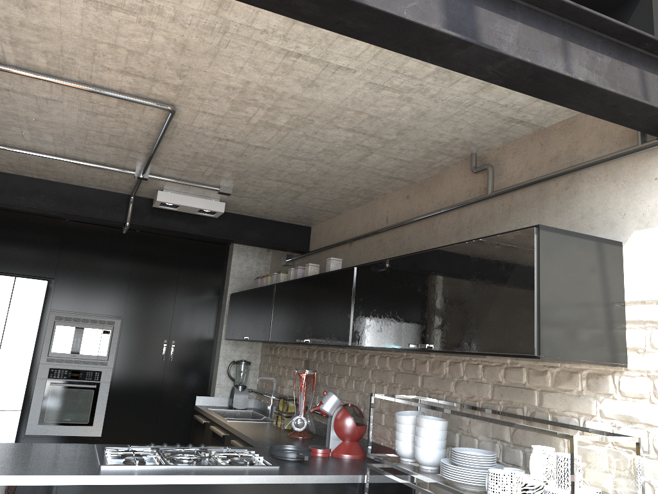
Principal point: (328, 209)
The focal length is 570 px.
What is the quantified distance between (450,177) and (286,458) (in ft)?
5.47

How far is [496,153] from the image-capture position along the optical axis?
2.69m

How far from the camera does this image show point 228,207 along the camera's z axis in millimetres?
4320

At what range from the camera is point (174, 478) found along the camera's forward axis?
7.76 ft

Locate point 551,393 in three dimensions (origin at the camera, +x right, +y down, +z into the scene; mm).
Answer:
(836, 692, 2141)

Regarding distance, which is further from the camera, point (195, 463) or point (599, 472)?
point (195, 463)

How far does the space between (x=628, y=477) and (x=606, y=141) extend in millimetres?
1145

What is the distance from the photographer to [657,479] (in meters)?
1.72

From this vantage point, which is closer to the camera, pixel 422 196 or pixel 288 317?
pixel 422 196

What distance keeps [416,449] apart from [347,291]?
33.9 inches

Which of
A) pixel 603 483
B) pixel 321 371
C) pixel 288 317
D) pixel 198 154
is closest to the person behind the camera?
pixel 603 483

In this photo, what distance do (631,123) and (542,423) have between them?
113 centimetres

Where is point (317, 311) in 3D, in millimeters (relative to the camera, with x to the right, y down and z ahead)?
(-70, 594, 3347)

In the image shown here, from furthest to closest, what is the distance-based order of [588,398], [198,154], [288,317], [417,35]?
[288,317] > [198,154] > [588,398] > [417,35]

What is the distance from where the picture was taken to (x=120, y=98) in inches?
95.0

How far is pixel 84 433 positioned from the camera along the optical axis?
479cm

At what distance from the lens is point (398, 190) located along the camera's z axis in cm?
350

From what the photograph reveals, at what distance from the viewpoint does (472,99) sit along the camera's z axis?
222cm

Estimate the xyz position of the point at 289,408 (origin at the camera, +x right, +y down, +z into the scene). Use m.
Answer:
(-0.28, 1.40, 4.02)

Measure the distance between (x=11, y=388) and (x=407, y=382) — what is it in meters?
3.45

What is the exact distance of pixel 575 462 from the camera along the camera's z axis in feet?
5.39

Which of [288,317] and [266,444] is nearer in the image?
[266,444]

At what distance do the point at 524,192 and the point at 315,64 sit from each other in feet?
3.56
